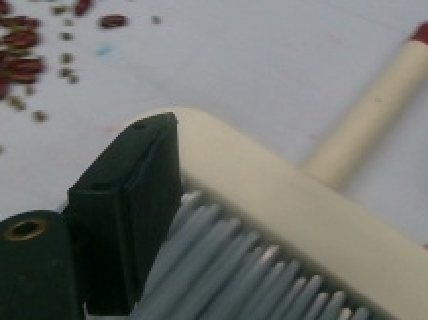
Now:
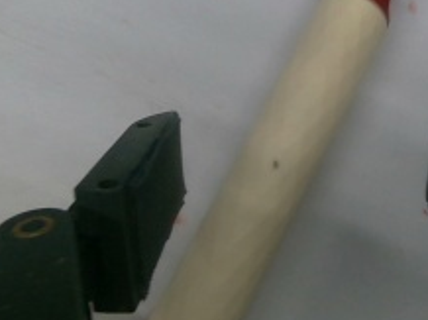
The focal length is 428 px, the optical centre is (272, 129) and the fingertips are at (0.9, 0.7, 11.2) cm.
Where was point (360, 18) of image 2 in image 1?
[420, 57]
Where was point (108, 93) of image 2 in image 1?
[274, 76]
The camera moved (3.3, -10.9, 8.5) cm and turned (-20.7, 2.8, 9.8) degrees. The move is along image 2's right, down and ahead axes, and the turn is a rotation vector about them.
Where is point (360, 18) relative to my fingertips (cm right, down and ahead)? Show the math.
Match in image 1: (420, 57)
Lens distortion: small
Corrected for the turn = (420, 57) rotated by (20.7, -2.8, -9.8) degrees = (387, -145)
Parallax in y = -145 - 18 = -163 px
Pixels from centre = -145 - 129 = -274 px
Depth = (focal length * move down - pixels from centre * move ahead) / parallax = (428 * (-10.9) - (-274) * 8.5) / (-163) = (-4665.2 - (-2329)) / (-163) = -2336.2 / (-163) = 14.3 cm
Right of the camera = (x - centre x) * depth / focal length = (360 - 272) * 14.3 / 428 = 2.9 cm
Down from the camera = (y - centre y) * depth / focal length = (18 - 129) * 14.3 / 428 = -3.7 cm
Offset = (right, down, depth) - fingertips = (2.9, -3.7, 14.3) - (0.9, 0.7, 11.2) = (2.0, -4.4, 3.1) cm
Between the fingers? no
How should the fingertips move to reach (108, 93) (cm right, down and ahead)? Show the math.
Match in image 1: (274, 76)
Lens distortion: small
Corrected for the turn = (274, 76) rotated by (20.7, -2.8, -9.8) degrees = (227, -93)
Parallax in y = -93 - 93 = -186 px
Pixels from centre = -93 - 129 = -222 px
Depth = (focal length * move down - pixels from centre * move ahead) / parallax = (428 * (-10.9) - (-222) * 8.5) / (-186) = (-4665.2 - (-1887)) / (-186) = -2778.2 / (-186) = 14.9 cm
Right of the camera = (x - centre x) * depth / focal length = (108 - 272) * 14.9 / 428 = -5.7 cm
Down from the camera = (y - centre y) * depth / focal length = (93 - 129) * 14.9 / 428 = -1.3 cm
Offset = (right, down, depth) - fingertips = (-5.7, -1.3, 14.9) - (0.9, 0.7, 11.2) = (-6.6, -2.0, 3.7) cm
Between the fingers? no
